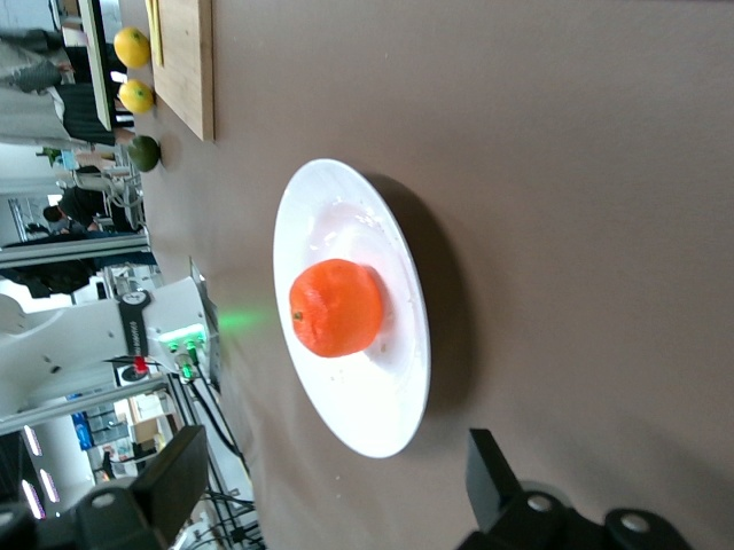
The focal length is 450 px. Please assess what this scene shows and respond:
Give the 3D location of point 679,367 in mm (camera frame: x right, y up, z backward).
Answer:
(116, -34, -165)

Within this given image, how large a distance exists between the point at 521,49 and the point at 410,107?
8.0 cm

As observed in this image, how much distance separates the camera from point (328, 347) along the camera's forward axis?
0.287 meters

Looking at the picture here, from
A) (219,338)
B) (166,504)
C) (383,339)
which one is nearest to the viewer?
(166,504)

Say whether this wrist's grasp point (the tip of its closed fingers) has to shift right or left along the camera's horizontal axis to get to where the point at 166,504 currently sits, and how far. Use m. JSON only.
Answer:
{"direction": "left", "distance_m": 0.044}

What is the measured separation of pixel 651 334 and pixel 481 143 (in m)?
0.118

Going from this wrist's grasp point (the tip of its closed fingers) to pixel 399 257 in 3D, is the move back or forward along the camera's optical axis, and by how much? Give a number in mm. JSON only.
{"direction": "forward", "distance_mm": 87}

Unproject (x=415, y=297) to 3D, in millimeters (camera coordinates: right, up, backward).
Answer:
(25, -11, -246)

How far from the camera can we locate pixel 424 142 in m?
0.258

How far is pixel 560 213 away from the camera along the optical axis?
0.195 m

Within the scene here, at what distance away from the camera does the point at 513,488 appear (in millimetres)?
114

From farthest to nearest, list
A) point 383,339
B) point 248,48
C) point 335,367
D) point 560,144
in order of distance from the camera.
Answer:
point 248,48 → point 335,367 → point 383,339 → point 560,144

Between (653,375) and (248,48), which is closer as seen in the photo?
(653,375)

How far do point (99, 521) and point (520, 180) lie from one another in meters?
0.199

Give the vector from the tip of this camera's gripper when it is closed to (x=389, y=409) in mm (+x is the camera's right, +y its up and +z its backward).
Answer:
(24, -29, -132)

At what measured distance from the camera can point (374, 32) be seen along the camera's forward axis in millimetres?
280

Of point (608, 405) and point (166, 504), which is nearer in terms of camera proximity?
point (166, 504)

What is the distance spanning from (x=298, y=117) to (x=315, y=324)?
7.87 inches

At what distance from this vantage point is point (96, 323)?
688 millimetres

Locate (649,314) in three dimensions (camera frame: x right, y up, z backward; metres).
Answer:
(0.109, -0.015, -0.171)

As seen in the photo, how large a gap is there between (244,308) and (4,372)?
34.6 cm

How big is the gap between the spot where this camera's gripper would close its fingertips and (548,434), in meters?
0.116

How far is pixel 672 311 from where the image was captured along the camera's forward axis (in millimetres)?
164

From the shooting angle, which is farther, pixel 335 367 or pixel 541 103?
pixel 335 367

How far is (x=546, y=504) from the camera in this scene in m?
0.102

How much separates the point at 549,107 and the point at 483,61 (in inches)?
1.81

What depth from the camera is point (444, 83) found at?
0.780 ft
